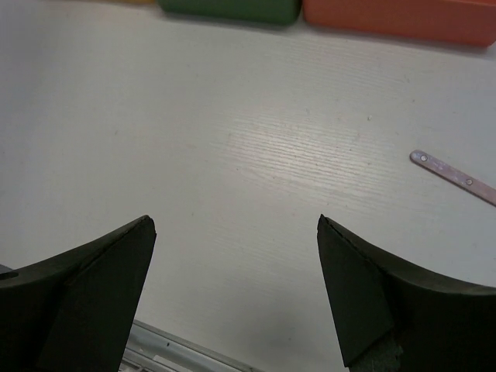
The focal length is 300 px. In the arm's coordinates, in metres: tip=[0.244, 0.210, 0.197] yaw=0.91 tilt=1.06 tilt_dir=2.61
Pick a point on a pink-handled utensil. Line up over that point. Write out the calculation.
Pink-handled utensil: pixel (453, 174)
Where the gripper would land: (278, 233)
Gap right in the picture ~ 0.173 m
Gap up in the picture ~ 0.057 m
Picture right, in the arm's axes = (cos(yaw), sin(yaw)) = (cos(0.91), sin(0.91)) = (0.614, 0.790)
Picture up, in the arm's axes = (-sin(yaw), cos(yaw)) = (-0.790, 0.614)
Move = gap right * picture right + gap up * picture up = 0.173 * (0.614, 0.790) + 0.057 * (-0.790, 0.614) = (0.061, 0.172) m
Goal = tip + move = (0.244, 0.210) + (0.061, 0.172) = (0.305, 0.382) m
Length of the move = sqrt(0.061**2 + 0.172**2) = 0.182 m
Lined up before moving (within 0.02 m)? 0.182 >= 0.02, so no
